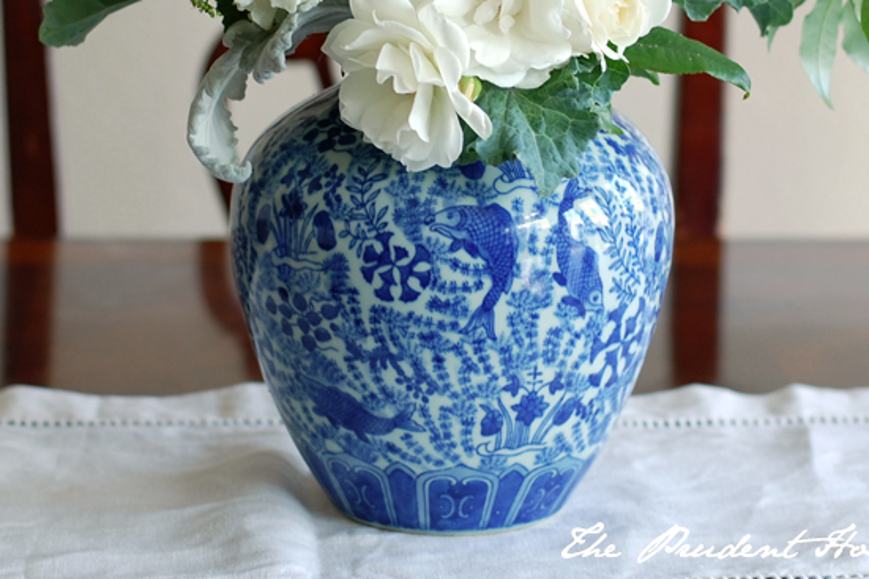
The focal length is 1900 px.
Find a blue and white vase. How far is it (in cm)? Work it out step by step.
Position in the image: (447, 316)
Edge pixels: (235, 259), (636, 369)
Apparent span = sqrt((636 - 235)**2 + (369 - 259)**2) = 416 px
Physical span ~ 17.6 cm
Depth = focal length * physical span / apparent span = 1900 * 17.6 / 416 = 80.4 cm
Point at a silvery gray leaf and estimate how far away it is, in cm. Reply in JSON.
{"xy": [237, 74], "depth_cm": 75.5}
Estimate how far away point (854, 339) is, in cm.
112.0
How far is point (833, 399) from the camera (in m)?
1.016
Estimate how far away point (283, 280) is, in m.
0.803
